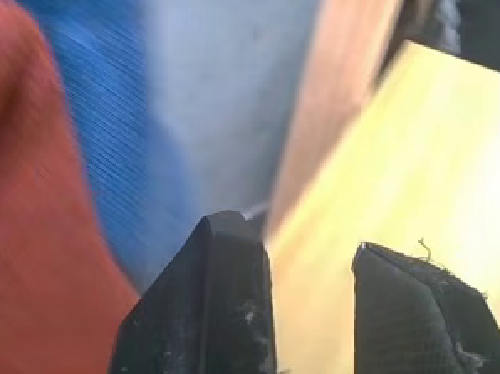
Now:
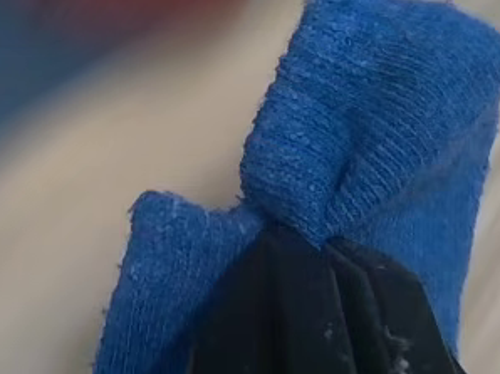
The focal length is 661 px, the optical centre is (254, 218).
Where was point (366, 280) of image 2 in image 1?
on the gripper
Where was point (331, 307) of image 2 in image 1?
on the gripper
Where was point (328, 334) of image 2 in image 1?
on the gripper
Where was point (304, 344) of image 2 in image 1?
on the gripper
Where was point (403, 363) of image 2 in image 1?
on the gripper
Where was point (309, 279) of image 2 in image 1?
on the gripper
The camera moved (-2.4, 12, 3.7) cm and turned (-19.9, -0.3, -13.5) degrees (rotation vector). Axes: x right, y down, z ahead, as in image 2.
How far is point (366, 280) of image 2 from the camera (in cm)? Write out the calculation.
Match in image 1: it moves with the camera, so can't triangulate
Estimated depth ≈ 7.9 cm
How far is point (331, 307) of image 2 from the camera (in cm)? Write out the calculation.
Match in image 1: it moves with the camera, so can't triangulate
Estimated depth ≈ 7.3 cm
